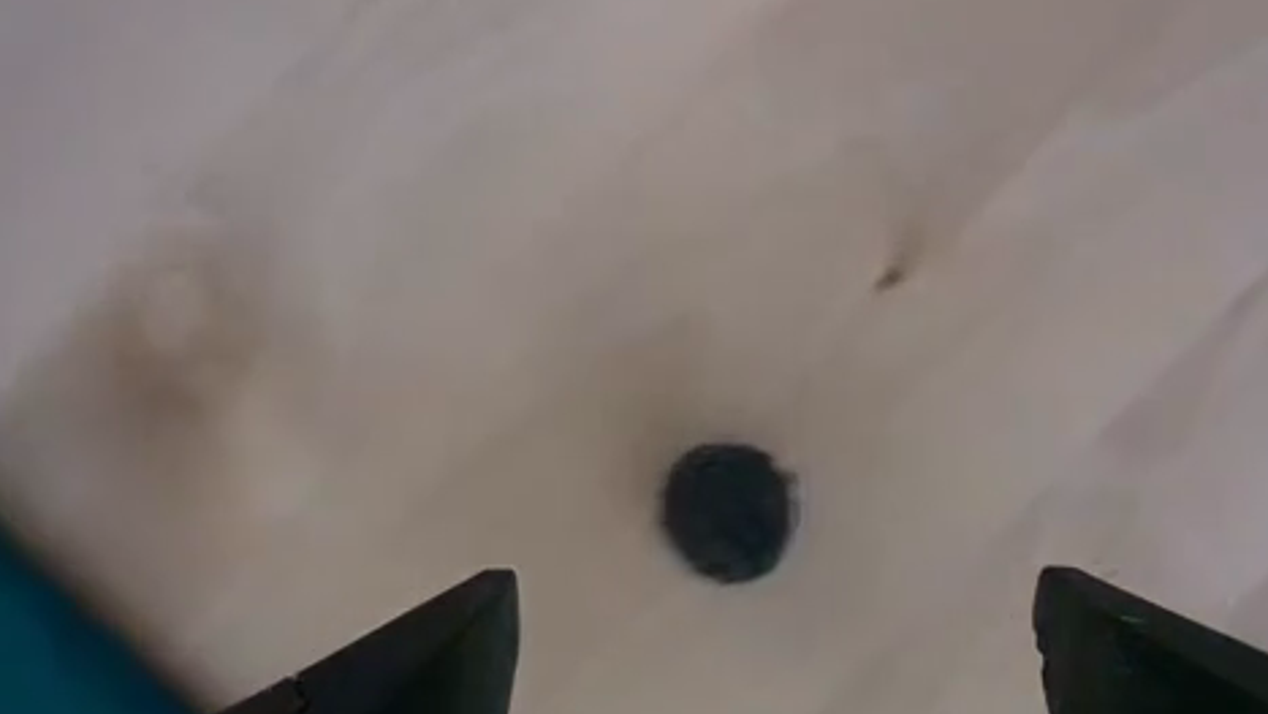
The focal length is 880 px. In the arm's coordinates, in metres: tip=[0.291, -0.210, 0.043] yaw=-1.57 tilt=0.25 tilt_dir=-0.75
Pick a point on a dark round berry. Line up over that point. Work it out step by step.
Dark round berry: at (729, 509)
Spot straight below the gripper: (697, 535)
Offset right in the image ≈ 0.005 m
Offset up in the image ≈ 0.005 m
Image right, in the arm's axes = (cos(yaw), sin(yaw)) = (cos(-1.57), sin(-1.57)) = (0.001, -1.000)
Image up, in the arm's axes = (-sin(yaw), cos(yaw)) = (1.000, 0.001)
Move = offset right × image right + offset up × image up = 0.005 × (0.001, -1.000) + 0.005 × (1.000, 0.001) = (0.005, -0.005) m
New position = tip + move = (0.291, -0.210) + (0.005, -0.005) = (0.296, -0.215) m
Length of the move = √(0.005² + (-0.005)²) = 0.007 m
Lined up to begin with (within 0.02 m)? 0.007 < 0.02, so yes
